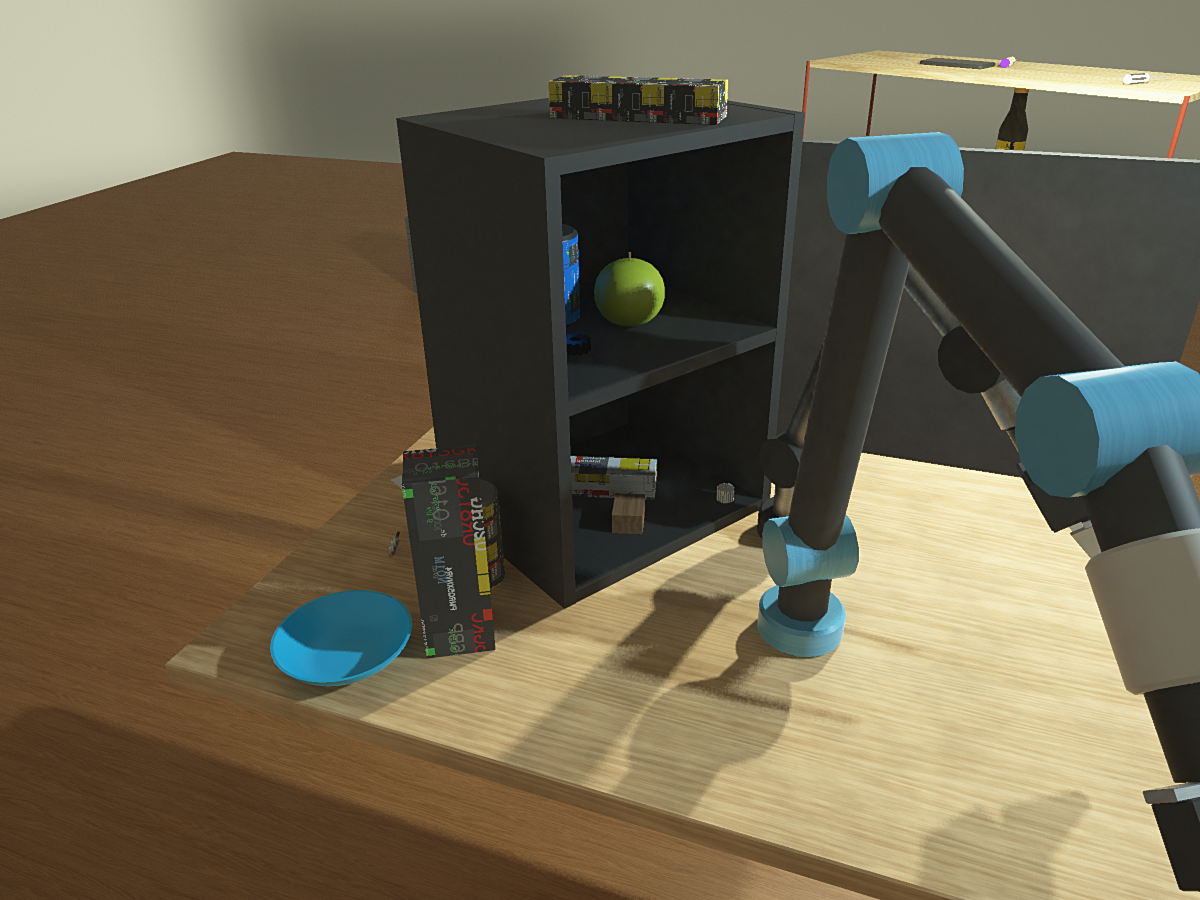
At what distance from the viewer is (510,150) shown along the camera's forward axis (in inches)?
32.21

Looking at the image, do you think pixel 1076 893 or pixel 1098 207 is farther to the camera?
pixel 1098 207

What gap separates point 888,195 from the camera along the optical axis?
655 millimetres

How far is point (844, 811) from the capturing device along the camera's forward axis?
2.567ft

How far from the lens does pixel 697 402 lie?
4.036ft

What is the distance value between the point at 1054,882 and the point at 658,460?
0.71 m

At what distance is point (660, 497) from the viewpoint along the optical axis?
1196mm

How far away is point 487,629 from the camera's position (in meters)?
0.95

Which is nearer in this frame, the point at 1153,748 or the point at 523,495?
the point at 1153,748

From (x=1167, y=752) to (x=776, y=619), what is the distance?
0.50 metres

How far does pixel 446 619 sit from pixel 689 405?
0.48 meters

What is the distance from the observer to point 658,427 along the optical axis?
4.326 ft

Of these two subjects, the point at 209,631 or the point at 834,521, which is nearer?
the point at 834,521

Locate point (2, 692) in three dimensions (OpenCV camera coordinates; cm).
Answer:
(-123.6, 50.1, 187.3)

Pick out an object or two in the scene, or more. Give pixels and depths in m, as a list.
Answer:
- block (628, 513): 1.115 m

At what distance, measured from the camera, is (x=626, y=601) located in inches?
40.74

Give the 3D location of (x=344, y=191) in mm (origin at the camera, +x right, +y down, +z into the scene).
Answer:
(-1581, -1599, 5603)

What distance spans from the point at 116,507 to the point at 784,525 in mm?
2185
